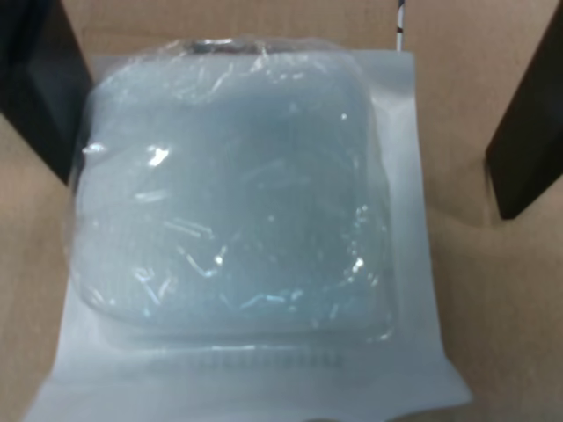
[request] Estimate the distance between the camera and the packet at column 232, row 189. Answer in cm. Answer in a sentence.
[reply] The range from the camera to the packet at column 232, row 189 is 9.3 cm.
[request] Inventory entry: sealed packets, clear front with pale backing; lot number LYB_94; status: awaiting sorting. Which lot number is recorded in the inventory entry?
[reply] The recorded lot number is LYB_94.
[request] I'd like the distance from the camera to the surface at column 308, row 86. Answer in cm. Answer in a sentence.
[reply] The distance from the camera to the surface at column 308, row 86 is 10.1 cm.
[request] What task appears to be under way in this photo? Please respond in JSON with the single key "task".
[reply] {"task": "positioning a gripper around a sealed packet, apparently to pick it up or having just put it down"}
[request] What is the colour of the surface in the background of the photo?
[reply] The surface in the background is brown.
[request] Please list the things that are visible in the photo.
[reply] The photo shows a sealed packet with a clear plastic front and a pale backing, two black gripper fingers, a brown surface resembling cardboard, and part of a thin black and white object at the top edge.
